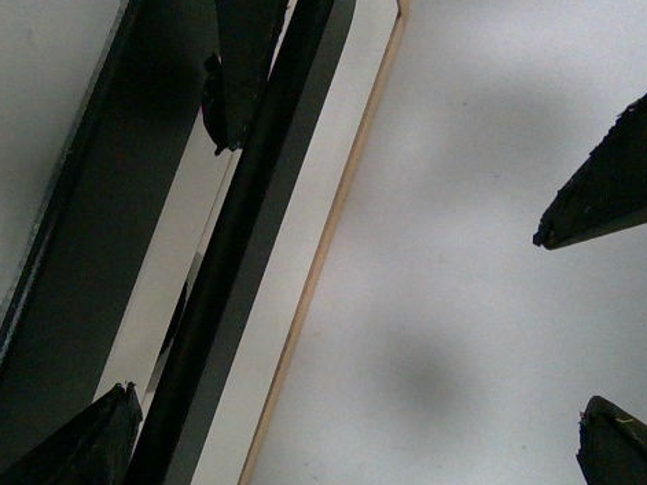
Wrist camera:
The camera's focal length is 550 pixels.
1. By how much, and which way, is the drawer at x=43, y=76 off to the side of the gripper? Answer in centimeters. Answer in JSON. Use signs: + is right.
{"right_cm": -5.2}
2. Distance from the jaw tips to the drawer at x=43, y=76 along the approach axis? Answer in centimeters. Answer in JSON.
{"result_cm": 1.8}
